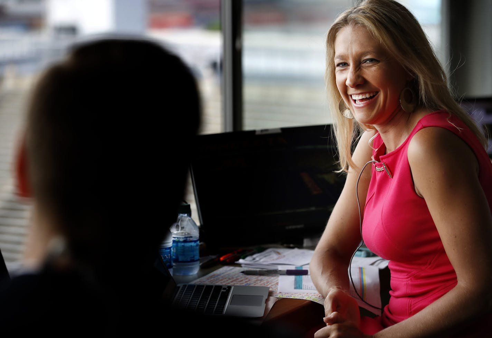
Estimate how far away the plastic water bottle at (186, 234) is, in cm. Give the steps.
Edge pixels: (184, 201), (185, 275)
Real size across the line of sight ≈ 17.7 cm
Apparent size = √((185 − 184)² + (275 − 201)²) = 74 px
Focal length ≈ 1490 px
Distance from the camera = focal length × real size / apparent size = 1490 × 17.7 / 74 = 356.4 cm
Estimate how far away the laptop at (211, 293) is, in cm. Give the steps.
Edge pixels: (154, 265), (267, 297)
Real size across the line of sight ≈ 26.7 cm
Apparent size = √((267 − 154)² + (297 − 265)²) = 117 px
Distance from the camera = focal length × real size / apparent size = 1490 × 26.7 / 117 = 340.0 cm
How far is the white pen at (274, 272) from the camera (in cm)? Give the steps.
Edge pixels: (241, 272), (308, 272)
Real size across the line of sight ≈ 15.9 cm
Apparent size = 308 − 241 = 67 px
Distance from the camera = focal length × real size / apparent size = 1490 × 15.9 / 67 = 353.6 cm
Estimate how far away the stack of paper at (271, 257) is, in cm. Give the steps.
Edge pixels: (238, 260), (310, 260)
Real size across the line of sight ≈ 17.7 cm
Apparent size = 310 − 238 = 72 px
Distance from the camera = focal length × real size / apparent size = 1490 × 17.7 / 72 = 366.3 cm
